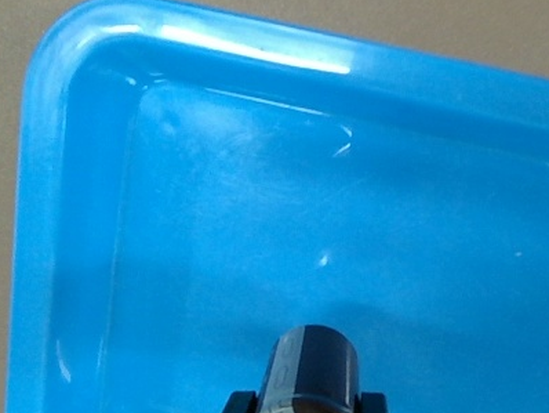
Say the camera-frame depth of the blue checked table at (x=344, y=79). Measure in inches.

can't see any blue checked table

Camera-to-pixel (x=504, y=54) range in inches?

roughly 7.0in

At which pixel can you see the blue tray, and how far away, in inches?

(x=75, y=111), 7.1in

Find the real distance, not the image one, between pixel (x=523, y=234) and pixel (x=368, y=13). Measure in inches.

roughly 3.8in

